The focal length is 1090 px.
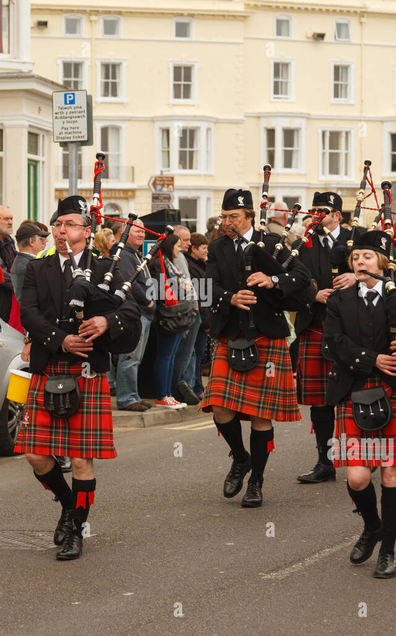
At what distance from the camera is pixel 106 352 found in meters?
6.12

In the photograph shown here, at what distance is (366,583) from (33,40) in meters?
42.2

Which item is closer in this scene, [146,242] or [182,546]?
[182,546]

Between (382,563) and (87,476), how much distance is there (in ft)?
5.51

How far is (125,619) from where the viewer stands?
4.99 metres

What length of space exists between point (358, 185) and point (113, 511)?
43.0 metres

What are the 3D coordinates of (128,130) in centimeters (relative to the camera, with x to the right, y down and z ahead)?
(-290, -787, 4587)

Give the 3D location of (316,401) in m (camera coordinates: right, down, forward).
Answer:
(0.91, 0.64, 8.42)

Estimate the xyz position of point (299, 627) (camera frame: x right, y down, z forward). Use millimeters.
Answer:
(452, 1381, 4902)

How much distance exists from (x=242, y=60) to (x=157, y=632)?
4362 cm

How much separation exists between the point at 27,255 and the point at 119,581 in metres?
4.56

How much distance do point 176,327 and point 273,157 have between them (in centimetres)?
3670

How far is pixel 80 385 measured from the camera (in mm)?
6106

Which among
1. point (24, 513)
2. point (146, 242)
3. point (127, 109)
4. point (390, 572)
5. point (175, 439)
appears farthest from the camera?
point (127, 109)

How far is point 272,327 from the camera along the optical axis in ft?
24.6

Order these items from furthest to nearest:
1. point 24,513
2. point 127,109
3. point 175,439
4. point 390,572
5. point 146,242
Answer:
point 127,109, point 146,242, point 175,439, point 24,513, point 390,572

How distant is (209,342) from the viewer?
14.2 meters

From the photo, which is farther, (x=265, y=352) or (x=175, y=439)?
(x=175, y=439)

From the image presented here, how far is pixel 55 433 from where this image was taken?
19.9 feet

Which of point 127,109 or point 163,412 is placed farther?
point 127,109

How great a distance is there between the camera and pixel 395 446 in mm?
5788

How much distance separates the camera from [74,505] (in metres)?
6.25

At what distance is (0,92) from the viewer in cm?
1867
